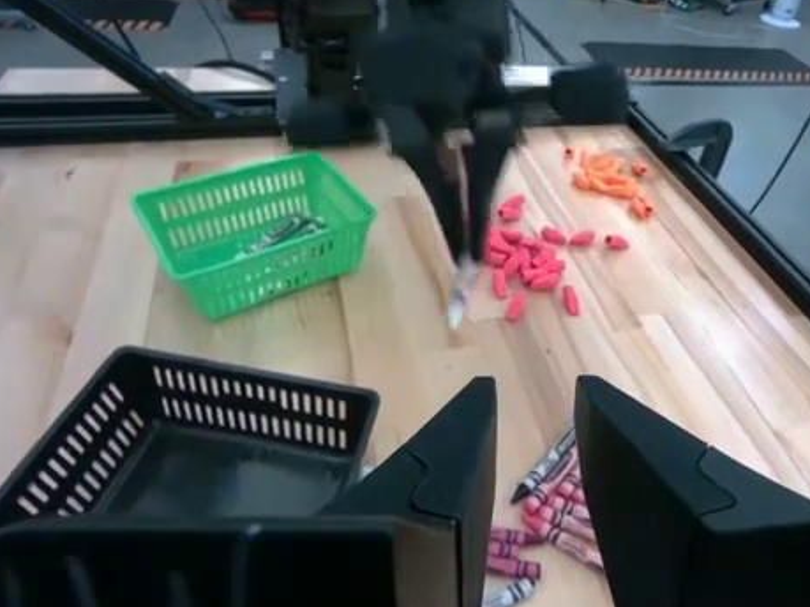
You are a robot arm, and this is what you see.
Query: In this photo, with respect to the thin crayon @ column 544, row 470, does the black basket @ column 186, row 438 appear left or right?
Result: left
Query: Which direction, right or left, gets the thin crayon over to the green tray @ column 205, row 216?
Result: left
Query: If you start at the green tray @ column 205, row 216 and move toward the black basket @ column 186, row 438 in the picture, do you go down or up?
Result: down
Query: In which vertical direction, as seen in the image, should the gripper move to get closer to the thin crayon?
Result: down
